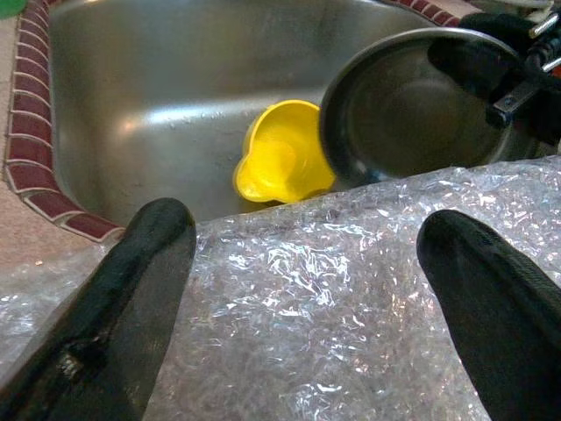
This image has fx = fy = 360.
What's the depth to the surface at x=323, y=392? It's about 9.2 cm away.
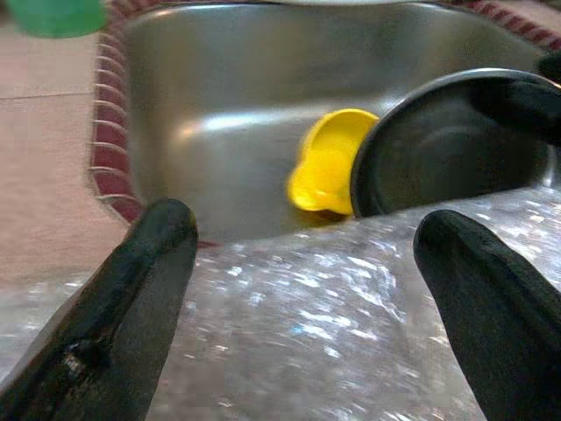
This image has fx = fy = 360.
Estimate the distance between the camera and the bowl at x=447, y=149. About 25.1 cm.
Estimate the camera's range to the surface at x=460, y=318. About 8.1 cm.
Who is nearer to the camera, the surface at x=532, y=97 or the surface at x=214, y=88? The closer one is the surface at x=532, y=97.
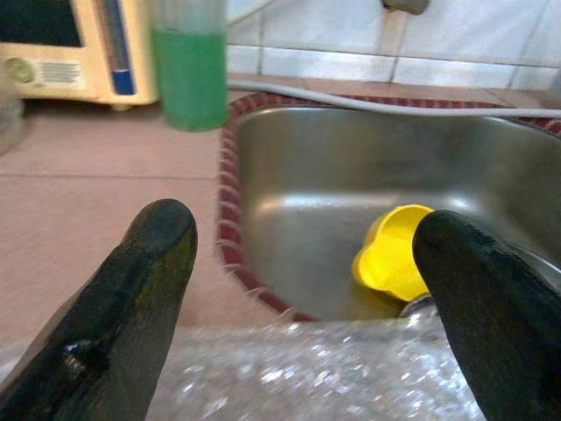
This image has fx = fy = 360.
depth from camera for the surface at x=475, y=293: About 7.6 cm.
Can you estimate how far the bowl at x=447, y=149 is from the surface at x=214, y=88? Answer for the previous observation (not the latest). 26.5 cm or so.
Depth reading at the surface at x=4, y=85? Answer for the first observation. 18.8 cm or so.
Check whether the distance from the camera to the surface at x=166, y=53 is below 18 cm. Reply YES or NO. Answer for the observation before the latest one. NO
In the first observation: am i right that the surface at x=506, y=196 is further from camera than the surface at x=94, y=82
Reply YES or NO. NO
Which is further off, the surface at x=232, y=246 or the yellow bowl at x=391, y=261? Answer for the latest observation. The yellow bowl at x=391, y=261 is farther.
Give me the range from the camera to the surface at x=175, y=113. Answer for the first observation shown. The camera is 42.1 cm from the surface at x=175, y=113.
